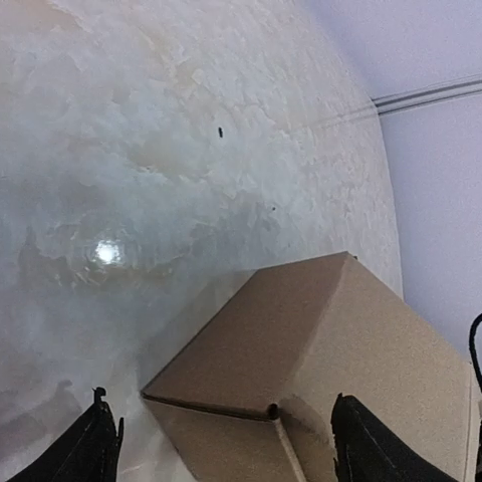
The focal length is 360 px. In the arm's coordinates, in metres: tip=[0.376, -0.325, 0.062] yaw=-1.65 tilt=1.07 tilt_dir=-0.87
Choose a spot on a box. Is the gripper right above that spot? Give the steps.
Box: at (313, 330)
Spot straight below the gripper: (117, 392)
Offset right in the image ≈ 0.042 m
Offset up in the image ≈ 0.023 m
Image right, in the arm's axes = (cos(yaw), sin(yaw)) = (cos(-1.65), sin(-1.65)) = (-0.079, -0.997)
Image up, in the arm's axes = (-sin(yaw), cos(yaw)) = (0.997, -0.079)
Move = offset right * image right + offset up * image up = 0.042 * (-0.079, -0.997) + 0.023 * (0.997, -0.079) = (0.020, -0.044) m
Target = tip + move = (0.376, -0.325) + (0.020, -0.044) = (0.396, -0.369) m
Length of the move = sqrt(0.020^2 + (-0.044)^2) = 0.048 m
Lined up (within 0.02 m)? 0.048 >= 0.02, so no
